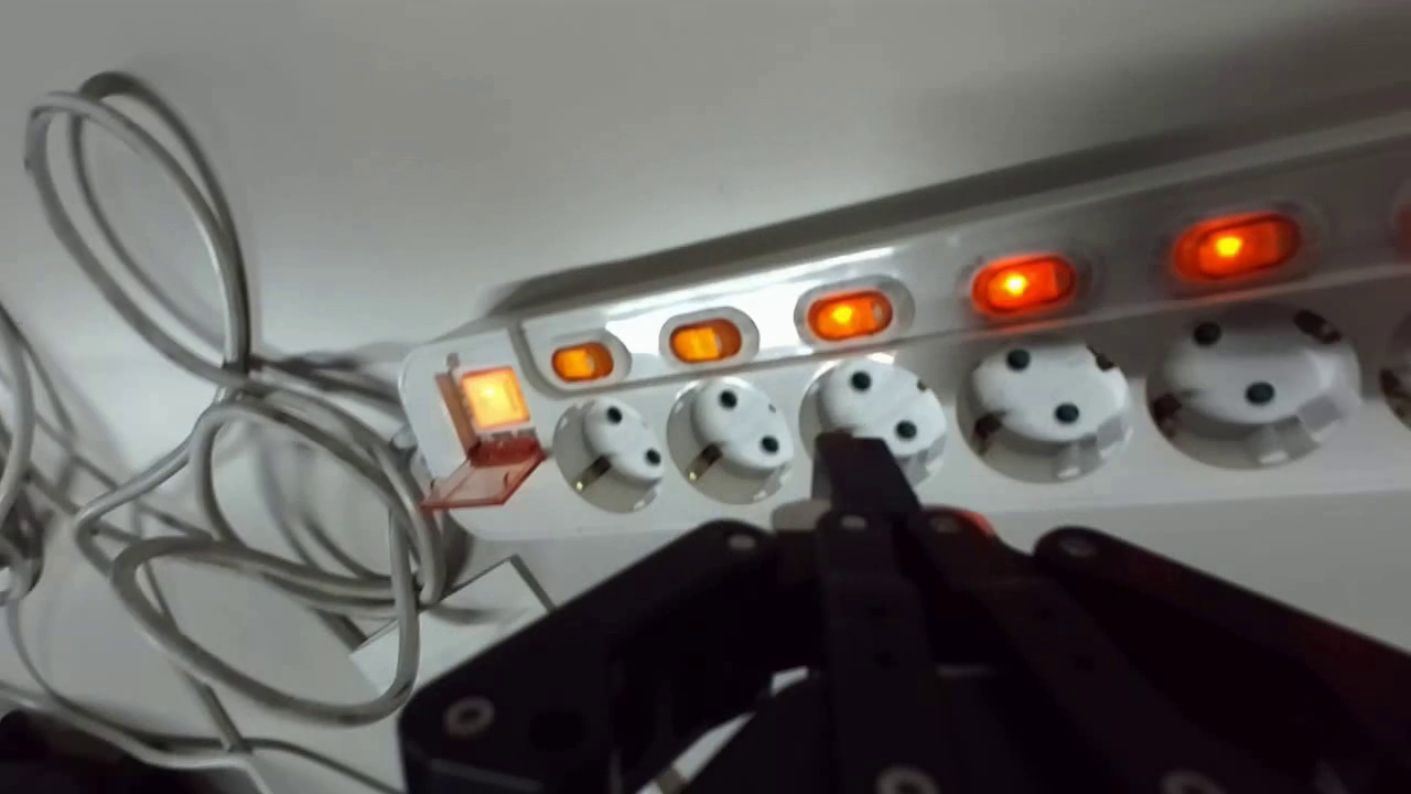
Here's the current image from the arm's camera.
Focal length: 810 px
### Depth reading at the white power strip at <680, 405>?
9.4 inches.

